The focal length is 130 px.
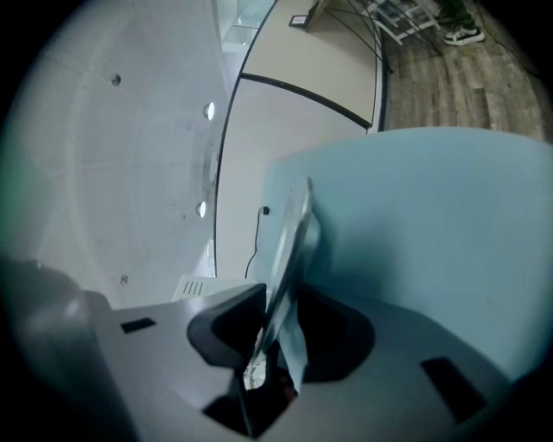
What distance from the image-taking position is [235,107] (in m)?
0.515

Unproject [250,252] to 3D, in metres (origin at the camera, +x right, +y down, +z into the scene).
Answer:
(-0.205, 0.214, 0.825)

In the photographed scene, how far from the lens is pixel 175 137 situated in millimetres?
2900

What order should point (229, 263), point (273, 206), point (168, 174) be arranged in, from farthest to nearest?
point (168, 174), point (229, 263), point (273, 206)

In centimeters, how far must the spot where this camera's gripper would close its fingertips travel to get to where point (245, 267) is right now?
84.1

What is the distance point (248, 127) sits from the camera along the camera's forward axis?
22.47 inches

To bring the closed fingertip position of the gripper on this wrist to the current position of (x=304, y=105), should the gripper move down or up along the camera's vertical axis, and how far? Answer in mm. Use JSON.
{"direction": "up", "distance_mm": 702}

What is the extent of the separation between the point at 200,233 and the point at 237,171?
5.043 metres

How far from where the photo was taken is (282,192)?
1.210ft

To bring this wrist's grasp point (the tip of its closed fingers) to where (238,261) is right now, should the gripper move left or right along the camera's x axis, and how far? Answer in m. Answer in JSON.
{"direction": "left", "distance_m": 0.284}

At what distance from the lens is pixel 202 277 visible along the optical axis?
357 millimetres

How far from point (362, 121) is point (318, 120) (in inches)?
15.52

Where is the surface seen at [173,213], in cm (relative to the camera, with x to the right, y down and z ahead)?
(-355.7, -20.6, 355.9)

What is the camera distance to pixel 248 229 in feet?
2.502

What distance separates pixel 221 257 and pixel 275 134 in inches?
31.68

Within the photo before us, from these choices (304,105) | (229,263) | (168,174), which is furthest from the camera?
(168,174)

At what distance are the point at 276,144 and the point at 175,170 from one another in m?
4.545

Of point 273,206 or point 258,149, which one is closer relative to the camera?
point 273,206

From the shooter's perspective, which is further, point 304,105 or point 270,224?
point 304,105

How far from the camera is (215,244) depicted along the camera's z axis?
74.7 cm

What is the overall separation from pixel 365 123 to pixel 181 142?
4952 millimetres

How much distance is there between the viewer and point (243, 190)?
677mm

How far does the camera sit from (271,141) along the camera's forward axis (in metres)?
0.626

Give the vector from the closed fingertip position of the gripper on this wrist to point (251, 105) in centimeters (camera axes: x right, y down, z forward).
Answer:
(-14.9, -63.9, 42.5)

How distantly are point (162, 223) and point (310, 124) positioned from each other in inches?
176.89

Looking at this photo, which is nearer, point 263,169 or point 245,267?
point 263,169

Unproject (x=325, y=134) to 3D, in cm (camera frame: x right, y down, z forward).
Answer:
(26.6, -52.1, 68.5)
